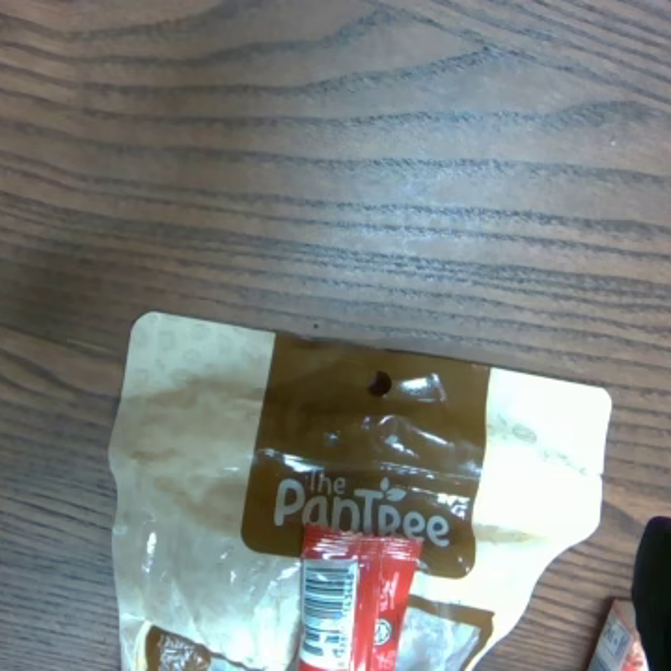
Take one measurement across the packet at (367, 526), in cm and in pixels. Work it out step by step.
Physical size ~ 13.8 cm
Edge pixels: (117, 487), (554, 556)
Size in pixels = sqrt((554 - 117)**2 + (556 - 487)**2) = 442 px
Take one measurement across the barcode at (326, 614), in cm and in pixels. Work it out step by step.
Physical size ~ 1.4 cm
Edge pixels: (303, 614), (353, 615)
Size in pixels = sqrt((353 - 303)**2 + (615 - 614)**2) = 50 px
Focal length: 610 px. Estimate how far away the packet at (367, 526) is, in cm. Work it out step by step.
Distance from the camera = focal length * physical size / size in pixels = 610 * 13.8 / 442 = 19.0 cm
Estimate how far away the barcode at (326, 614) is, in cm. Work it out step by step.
Distance from the camera = focal length * physical size / size in pixels = 610 * 1.4 / 50 = 17.1 cm
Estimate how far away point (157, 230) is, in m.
0.18
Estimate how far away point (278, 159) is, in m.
0.18
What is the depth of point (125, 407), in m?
0.19
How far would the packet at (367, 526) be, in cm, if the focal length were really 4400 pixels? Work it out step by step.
Distance from the camera = focal length * physical size / size in pixels = 4400 * 13.8 / 442 = 137.4 cm
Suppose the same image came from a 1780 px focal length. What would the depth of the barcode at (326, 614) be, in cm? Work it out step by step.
Distance from the camera = focal length * physical size / size in pixels = 1780 * 1.4 / 50 = 49.8 cm
